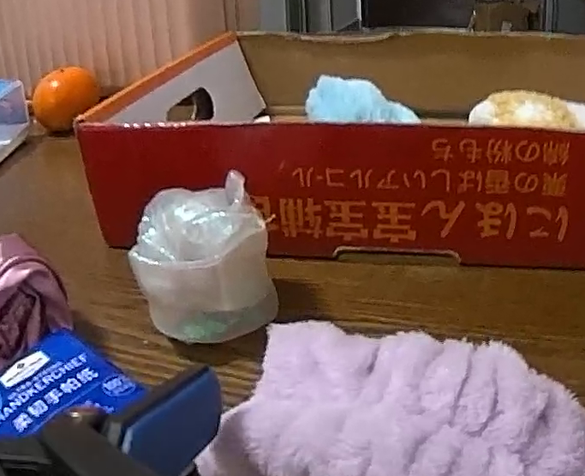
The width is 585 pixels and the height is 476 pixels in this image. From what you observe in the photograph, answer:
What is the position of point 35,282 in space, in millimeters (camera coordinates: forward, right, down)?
(241, -104, 18)

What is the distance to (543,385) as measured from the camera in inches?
5.71

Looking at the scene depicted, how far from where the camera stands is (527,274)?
0.909 feet

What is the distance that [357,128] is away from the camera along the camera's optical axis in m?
0.266

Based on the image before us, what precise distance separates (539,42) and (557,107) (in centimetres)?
14.7

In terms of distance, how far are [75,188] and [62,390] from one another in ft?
0.838

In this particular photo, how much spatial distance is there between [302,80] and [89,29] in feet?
0.752

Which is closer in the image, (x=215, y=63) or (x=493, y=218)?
(x=493, y=218)

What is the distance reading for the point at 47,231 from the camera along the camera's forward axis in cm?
37.2

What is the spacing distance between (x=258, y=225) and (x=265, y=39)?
29.1cm

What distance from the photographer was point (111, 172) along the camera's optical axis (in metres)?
0.315

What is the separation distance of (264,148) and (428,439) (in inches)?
6.94

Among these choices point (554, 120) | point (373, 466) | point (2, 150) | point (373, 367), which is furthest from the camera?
point (2, 150)

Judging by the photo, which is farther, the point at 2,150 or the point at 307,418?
the point at 2,150

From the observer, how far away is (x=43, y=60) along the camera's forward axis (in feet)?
1.975

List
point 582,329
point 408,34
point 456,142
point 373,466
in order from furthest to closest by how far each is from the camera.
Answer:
point 408,34, point 456,142, point 582,329, point 373,466

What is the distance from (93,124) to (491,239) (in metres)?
0.200

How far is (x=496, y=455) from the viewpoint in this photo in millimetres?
132

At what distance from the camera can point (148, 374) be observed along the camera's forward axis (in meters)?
0.246

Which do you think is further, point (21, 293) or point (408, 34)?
point (408, 34)

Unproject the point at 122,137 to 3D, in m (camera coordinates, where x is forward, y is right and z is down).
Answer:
(0.302, -0.084, -0.047)

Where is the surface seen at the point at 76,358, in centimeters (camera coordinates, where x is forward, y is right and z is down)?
(21.4, -7.7, 4.1)

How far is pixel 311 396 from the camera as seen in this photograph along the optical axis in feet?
0.516
